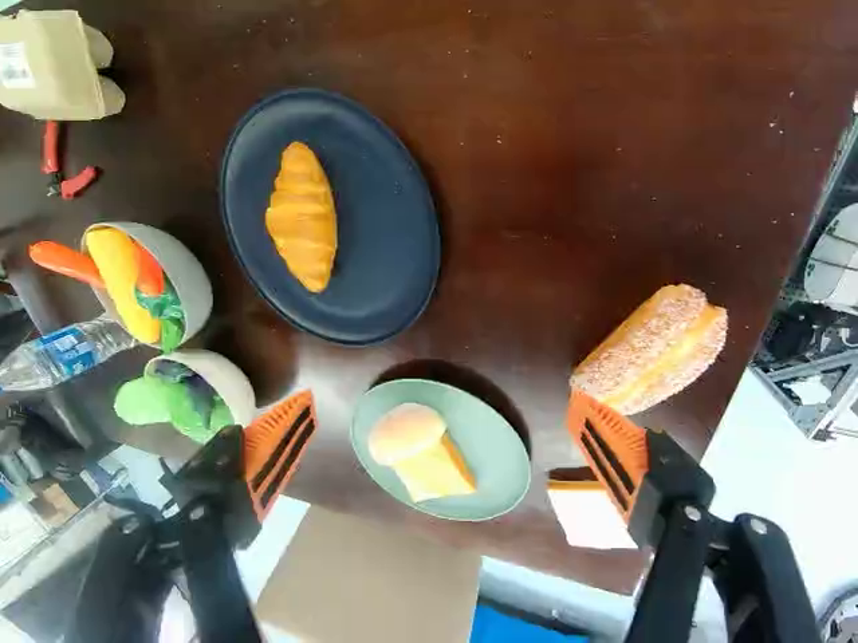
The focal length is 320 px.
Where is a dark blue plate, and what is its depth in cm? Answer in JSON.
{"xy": [390, 228], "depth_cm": 31.6}
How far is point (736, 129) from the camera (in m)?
0.215
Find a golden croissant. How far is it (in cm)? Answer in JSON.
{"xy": [302, 219], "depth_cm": 30.0}
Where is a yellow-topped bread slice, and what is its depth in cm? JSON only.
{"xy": [441, 472], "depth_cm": 42.4}
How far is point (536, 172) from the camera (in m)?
0.263
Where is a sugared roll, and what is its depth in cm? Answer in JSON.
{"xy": [644, 351], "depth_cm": 24.8}
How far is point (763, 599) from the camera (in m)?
0.081
